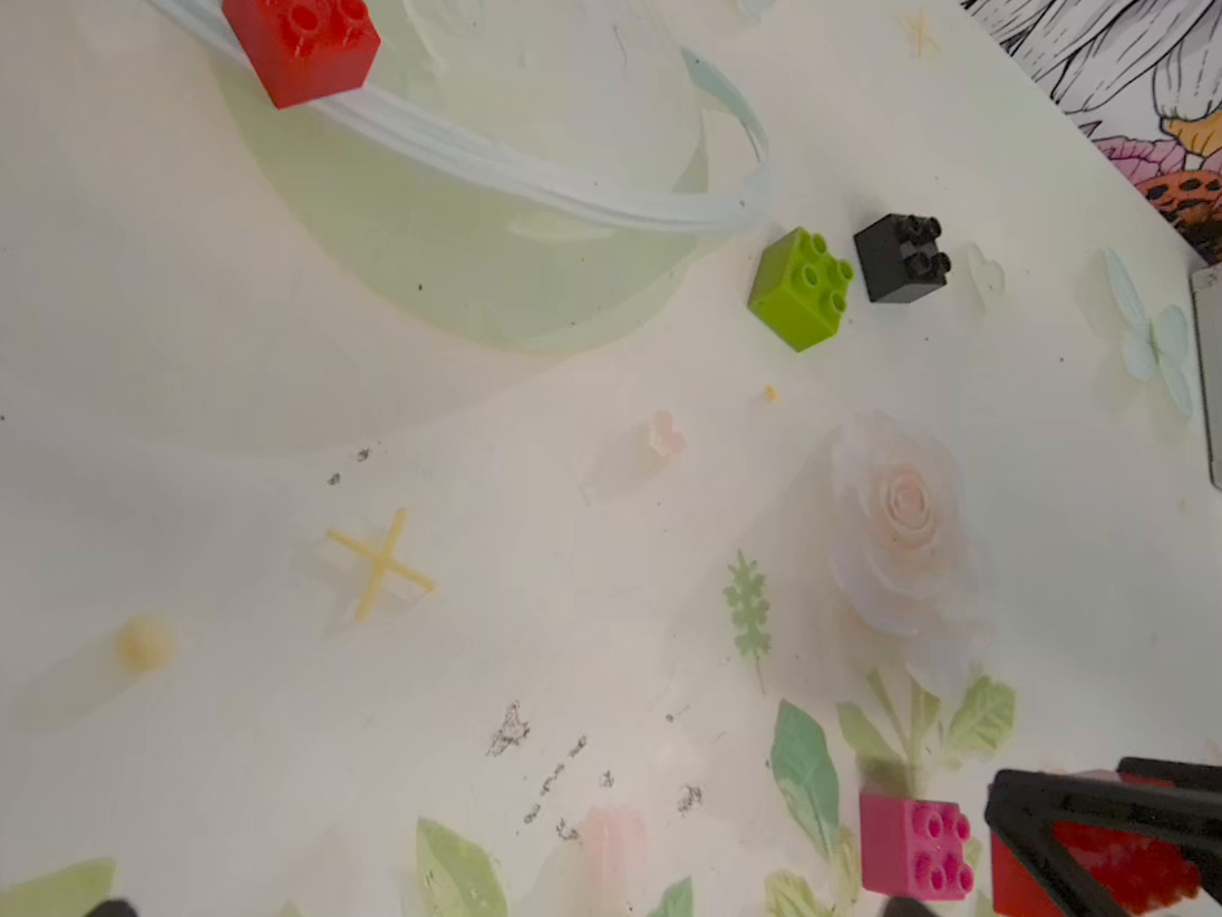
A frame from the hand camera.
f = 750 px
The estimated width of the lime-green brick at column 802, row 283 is 4 centimetres.
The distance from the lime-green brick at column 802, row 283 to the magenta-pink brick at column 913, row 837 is 20 centimetres.
